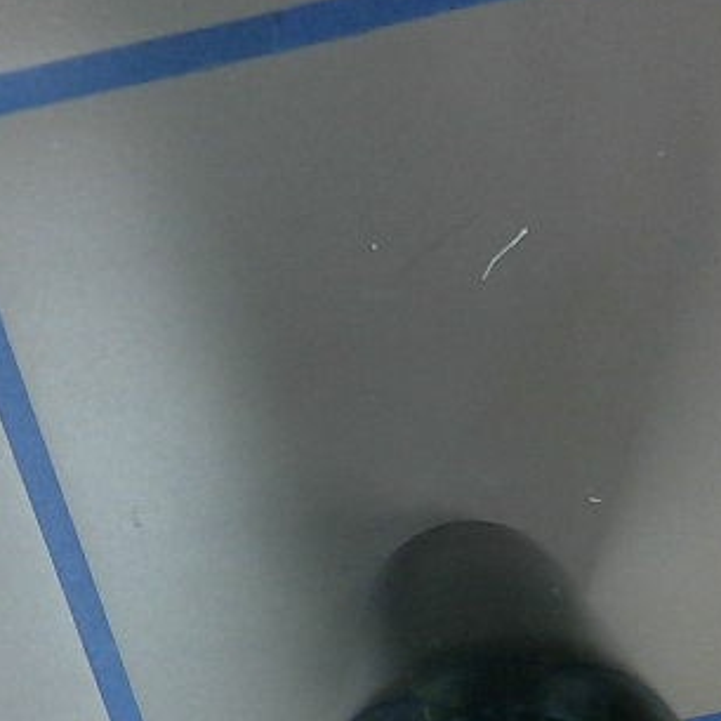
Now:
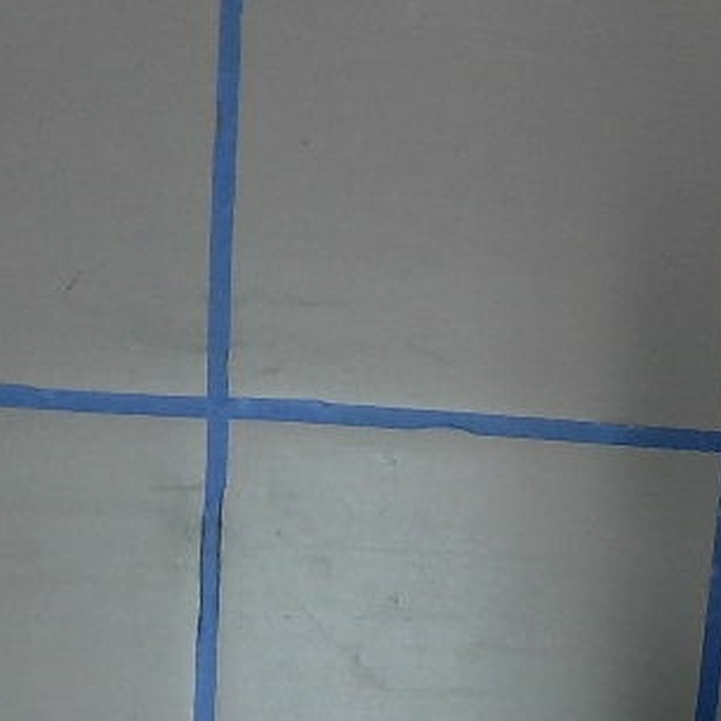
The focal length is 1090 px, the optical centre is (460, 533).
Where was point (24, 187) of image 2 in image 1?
out of view
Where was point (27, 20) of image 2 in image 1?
out of view
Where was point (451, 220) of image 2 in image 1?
out of view
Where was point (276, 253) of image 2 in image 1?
out of view
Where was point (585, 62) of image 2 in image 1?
out of view
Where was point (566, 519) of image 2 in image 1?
out of view
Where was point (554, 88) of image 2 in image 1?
out of view
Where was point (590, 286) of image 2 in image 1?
out of view
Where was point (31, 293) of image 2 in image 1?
out of view
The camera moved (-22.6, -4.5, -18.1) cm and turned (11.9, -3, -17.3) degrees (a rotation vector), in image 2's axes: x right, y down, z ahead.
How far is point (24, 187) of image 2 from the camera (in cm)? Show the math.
In image 1: out of view, so can't triangulate
Depth ≈ 49.8 cm
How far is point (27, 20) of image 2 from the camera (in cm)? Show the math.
In image 1: out of view, so can't triangulate
Depth ≈ 48.7 cm
